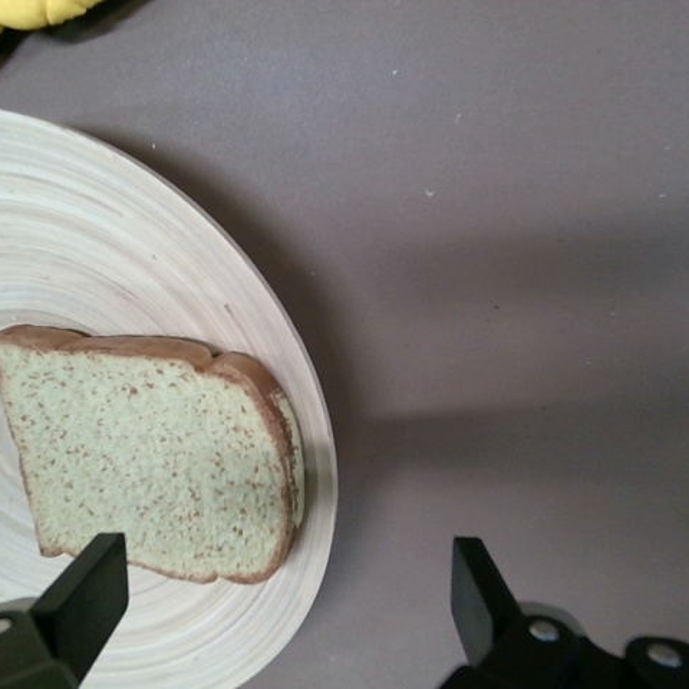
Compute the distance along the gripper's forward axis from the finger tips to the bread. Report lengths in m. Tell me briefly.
Roughly 0.065 m.
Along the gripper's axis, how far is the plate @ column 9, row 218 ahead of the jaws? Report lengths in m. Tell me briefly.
That'd be 0.077 m.
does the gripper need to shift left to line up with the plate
yes
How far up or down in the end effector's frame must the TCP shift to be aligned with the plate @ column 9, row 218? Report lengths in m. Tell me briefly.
It's 0.104 m up.
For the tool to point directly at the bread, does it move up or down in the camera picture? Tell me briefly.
Nudge it up.
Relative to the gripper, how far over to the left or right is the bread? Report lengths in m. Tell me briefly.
About 0.058 m left.
